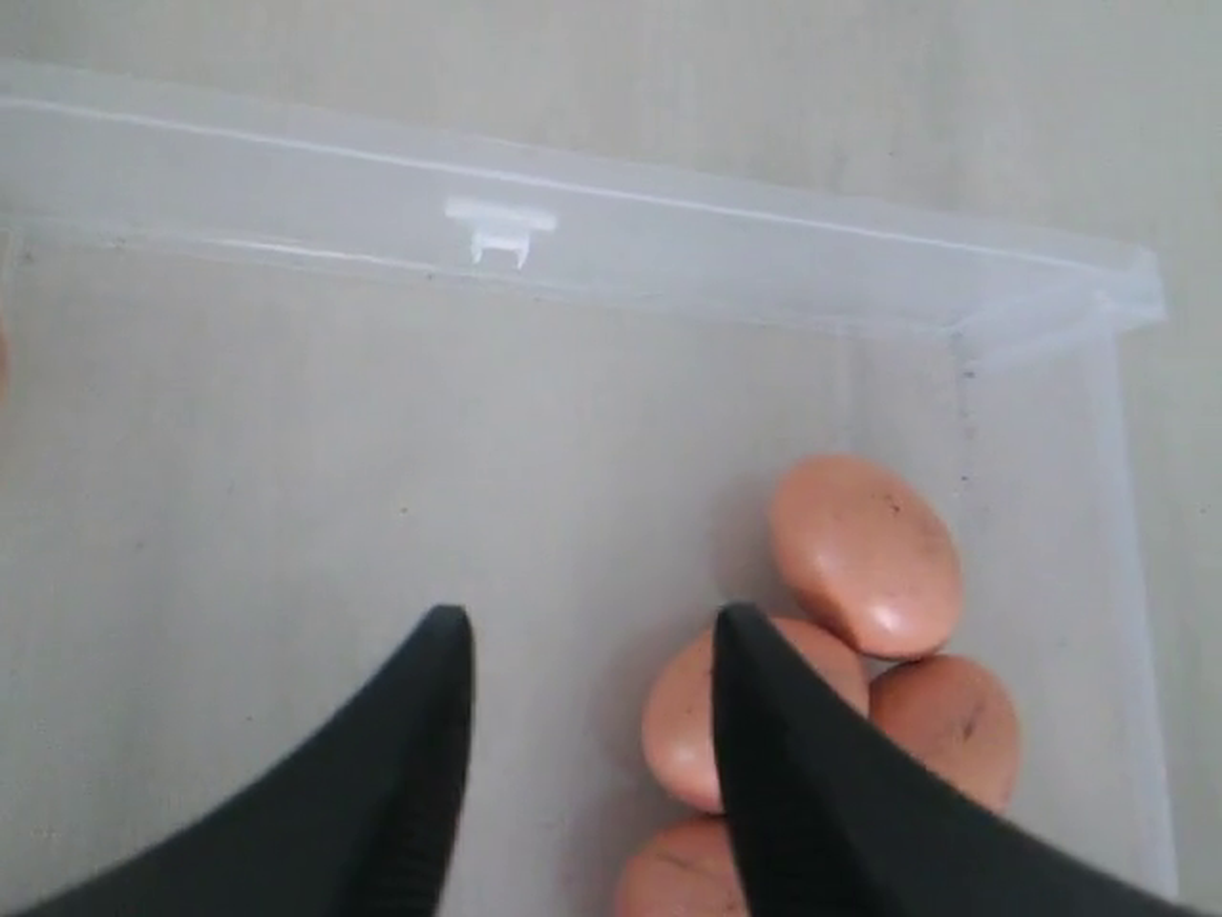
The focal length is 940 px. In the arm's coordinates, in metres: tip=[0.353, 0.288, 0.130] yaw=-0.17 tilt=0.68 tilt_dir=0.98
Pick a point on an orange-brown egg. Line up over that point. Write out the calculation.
Orange-brown egg: pixel (944, 707)
Where the gripper would land: (430, 664)
Gap right in the image ≈ 0.121 m
Gap up in the image ≈ -0.008 m
Image right, in the arm's axes = (cos(yaw), sin(yaw)) = (cos(-0.17), sin(-0.17)) = (0.986, -0.169)
Image up, in the arm's axes = (-sin(yaw), cos(yaw)) = (0.169, 0.986)
Move = gap right · image right + gap up · image up = 0.121 · (0.986, -0.169) + (-0.008) · (0.169, 0.986) = (0.118, -0.028) m
New position = tip + move = (0.353, 0.288) + (0.118, -0.028) = (0.471, 0.260) m
Distance to move = √(0.118² + (-0.028)²) = 0.121 m
Lined up before the move (within 0.02 m)? 0.121 ≥ 0.02, so no
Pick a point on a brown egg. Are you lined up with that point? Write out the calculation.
Brown egg: pixel (867, 558)
Where the gripper would land: (430, 664)
Gap right in the image ≈ 0.101 m
Gap up in the image ≈ 0.027 m
Image right, in the arm's axes = (cos(yaw), sin(yaw)) = (cos(-0.17), sin(-0.17)) = (0.986, -0.169)
Image up, in the arm's axes = (-sin(yaw), cos(yaw)) = (0.169, 0.986)
Move = gap right · image right + gap up · image up = 0.101 · (0.986, -0.169) + 0.027 · (0.169, 0.986) = (0.104, 0.010) m
New position = tip + move = (0.353, 0.288) + (0.104, 0.010) = (0.457, 0.298) m
Distance to move = √(0.104² + 0.010²) = 0.104 m
Lined up (within 0.02 m)? 0.104 ≥ 0.02, so no
